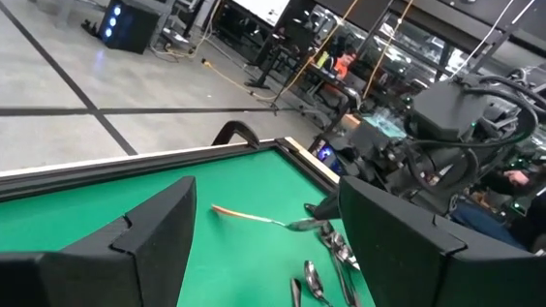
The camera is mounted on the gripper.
The distance from the fingertips to the spoon @ 312,278 is 0.403 m.
